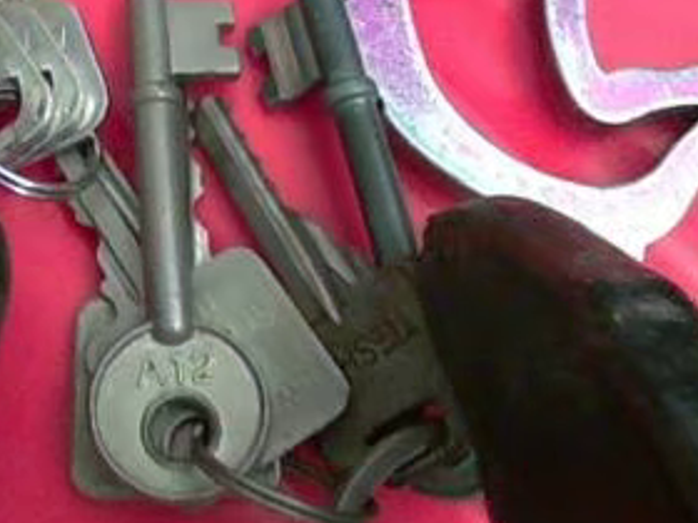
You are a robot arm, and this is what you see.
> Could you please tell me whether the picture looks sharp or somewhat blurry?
The picture looks somewhat blurry, with soft fine detail.
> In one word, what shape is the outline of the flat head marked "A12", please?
Round
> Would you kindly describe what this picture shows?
Several metal keys on rings lie on a bright pinkish-red surface, beside a shiny pale purple and silver curved object, with a dark object in the lower right.
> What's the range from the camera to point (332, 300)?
About 11.6 cm.
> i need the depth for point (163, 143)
About 11.3 cm.
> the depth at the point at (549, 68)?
About 13.3 cm.
